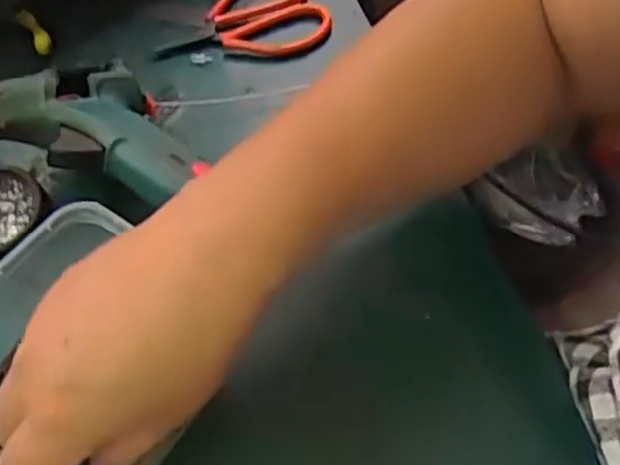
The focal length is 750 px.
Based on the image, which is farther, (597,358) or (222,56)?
(222,56)

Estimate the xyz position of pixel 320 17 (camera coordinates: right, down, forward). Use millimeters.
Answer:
(7, -140, 477)

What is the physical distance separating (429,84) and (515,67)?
0.130 feet

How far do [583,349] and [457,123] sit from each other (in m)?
0.108

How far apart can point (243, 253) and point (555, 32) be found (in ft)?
0.543

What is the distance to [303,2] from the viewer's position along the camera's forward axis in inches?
18.86

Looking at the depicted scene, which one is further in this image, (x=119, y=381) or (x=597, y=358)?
(x=597, y=358)

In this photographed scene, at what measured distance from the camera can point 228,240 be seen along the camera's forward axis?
0.855 ft

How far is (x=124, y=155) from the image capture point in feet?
1.184

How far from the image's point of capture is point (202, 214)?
10.34 inches

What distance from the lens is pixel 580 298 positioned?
3.855ft

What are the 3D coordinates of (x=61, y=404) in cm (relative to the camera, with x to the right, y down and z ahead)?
(-8.4, 5.7, 25.0)

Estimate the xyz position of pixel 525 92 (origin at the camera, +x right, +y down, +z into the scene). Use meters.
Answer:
(0.091, -0.060, 0.326)

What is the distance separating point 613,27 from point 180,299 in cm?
21.2

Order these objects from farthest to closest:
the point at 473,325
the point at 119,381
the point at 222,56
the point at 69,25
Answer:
the point at 69,25
the point at 222,56
the point at 473,325
the point at 119,381

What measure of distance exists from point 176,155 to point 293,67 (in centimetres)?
13.5

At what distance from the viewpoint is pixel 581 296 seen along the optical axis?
46.25 inches

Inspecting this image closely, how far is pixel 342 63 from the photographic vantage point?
313 mm

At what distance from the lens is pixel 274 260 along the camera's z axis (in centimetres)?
26.6

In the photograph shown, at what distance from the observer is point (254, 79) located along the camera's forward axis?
0.463 m

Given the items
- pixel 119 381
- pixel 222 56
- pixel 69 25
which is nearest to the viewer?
pixel 119 381

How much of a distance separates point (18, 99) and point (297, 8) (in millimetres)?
195

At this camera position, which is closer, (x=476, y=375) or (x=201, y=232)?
(x=201, y=232)
